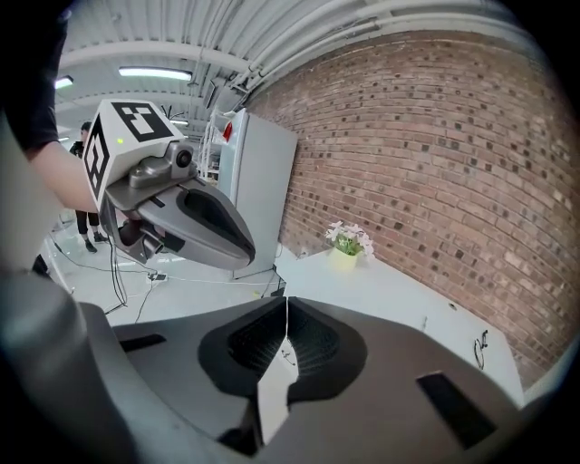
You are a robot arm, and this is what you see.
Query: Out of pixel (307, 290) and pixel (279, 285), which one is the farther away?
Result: Pixel (279, 285)
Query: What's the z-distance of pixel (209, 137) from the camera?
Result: About 1.66 meters
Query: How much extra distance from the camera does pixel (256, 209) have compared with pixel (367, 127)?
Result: About 0.49 meters
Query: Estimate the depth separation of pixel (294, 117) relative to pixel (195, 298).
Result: About 0.23 meters
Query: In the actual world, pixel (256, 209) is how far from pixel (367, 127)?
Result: About 1.10 meters
